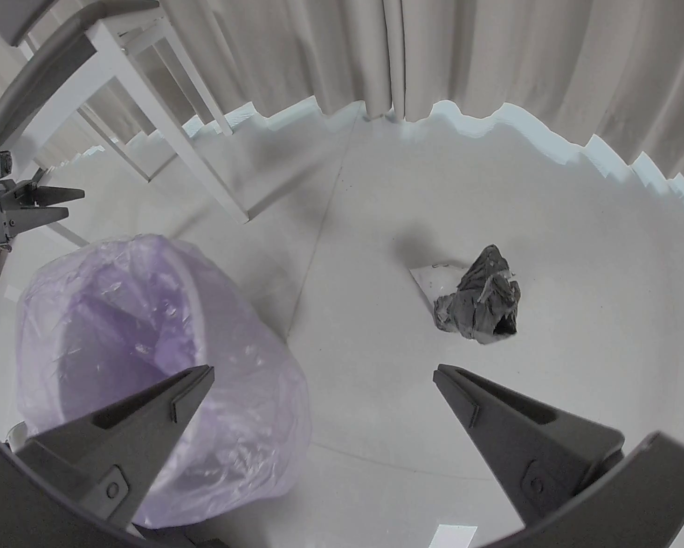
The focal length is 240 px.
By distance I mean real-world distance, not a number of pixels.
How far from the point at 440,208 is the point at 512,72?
0.369 metres

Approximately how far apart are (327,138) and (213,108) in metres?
0.348

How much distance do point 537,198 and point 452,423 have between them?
1.421ft

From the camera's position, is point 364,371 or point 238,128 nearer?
point 364,371

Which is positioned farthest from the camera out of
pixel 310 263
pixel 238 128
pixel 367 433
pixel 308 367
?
pixel 238 128

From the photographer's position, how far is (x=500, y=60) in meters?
0.321

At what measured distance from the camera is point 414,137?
19.51 inches

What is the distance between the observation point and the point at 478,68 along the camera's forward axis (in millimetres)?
352

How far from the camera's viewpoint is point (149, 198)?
577mm

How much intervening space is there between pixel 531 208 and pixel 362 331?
1.290 feet

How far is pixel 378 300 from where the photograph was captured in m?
0.376

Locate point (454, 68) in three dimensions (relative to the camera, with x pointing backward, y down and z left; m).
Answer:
(-0.398, -0.443, -0.263)

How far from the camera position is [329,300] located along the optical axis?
0.388m

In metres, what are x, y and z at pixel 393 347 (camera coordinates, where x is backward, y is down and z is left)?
(-0.347, 0.107, -0.076)

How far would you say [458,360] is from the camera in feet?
1.072

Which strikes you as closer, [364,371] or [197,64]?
[364,371]

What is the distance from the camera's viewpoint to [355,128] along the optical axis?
535 millimetres

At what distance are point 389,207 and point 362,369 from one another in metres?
0.283

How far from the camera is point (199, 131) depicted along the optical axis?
670 mm

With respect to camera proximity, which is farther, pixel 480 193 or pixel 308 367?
pixel 480 193

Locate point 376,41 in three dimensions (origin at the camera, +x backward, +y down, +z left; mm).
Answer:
(-338, -438, -77)

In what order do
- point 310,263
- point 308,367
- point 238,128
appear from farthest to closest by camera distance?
point 238,128 > point 310,263 > point 308,367

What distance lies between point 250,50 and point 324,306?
605 mm
